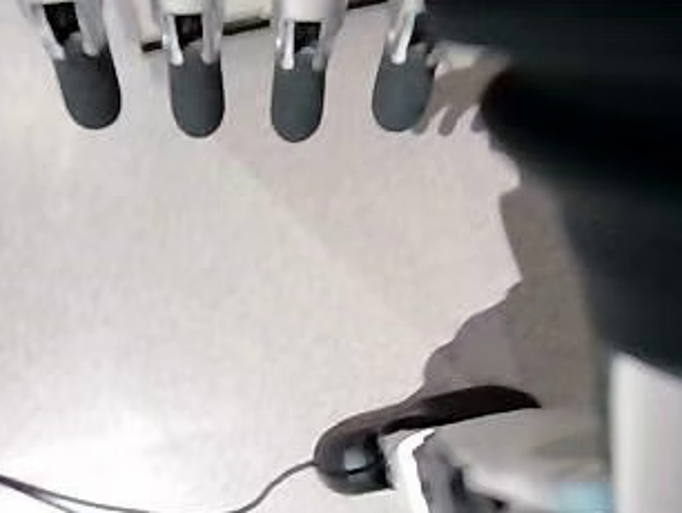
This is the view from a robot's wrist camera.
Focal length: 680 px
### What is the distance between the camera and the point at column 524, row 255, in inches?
26.2in

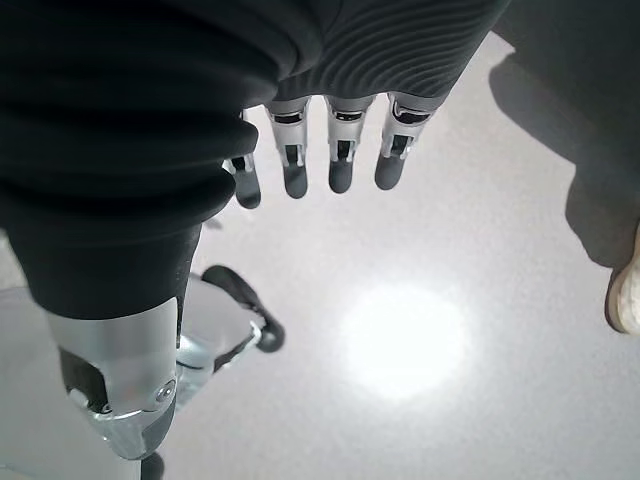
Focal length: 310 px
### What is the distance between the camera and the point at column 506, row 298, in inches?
24.1in

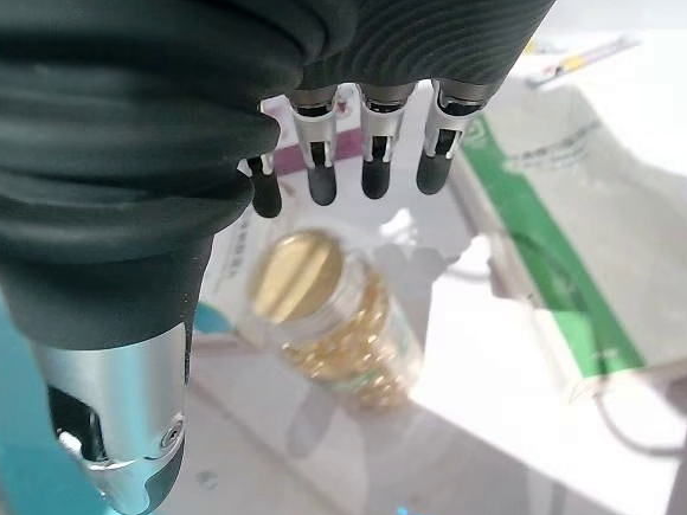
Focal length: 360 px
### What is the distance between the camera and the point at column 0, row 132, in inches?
1.7in

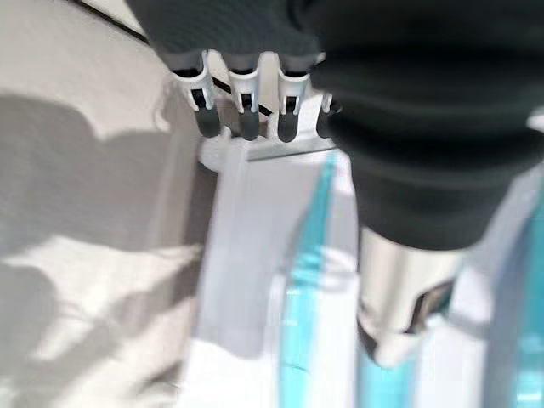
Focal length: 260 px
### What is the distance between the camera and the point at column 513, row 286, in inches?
8.1in

